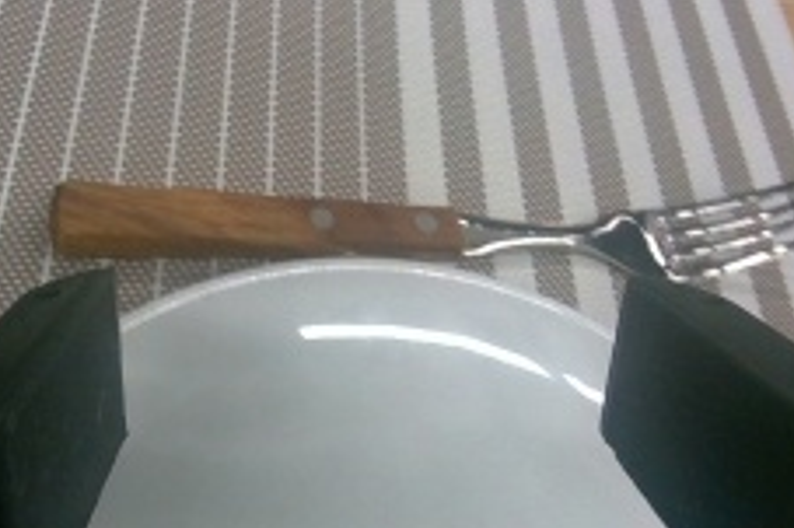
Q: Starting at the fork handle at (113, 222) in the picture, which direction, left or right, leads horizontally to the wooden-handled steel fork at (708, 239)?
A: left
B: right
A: B: right
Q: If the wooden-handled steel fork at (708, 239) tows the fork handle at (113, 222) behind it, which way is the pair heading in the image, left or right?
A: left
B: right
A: B: right
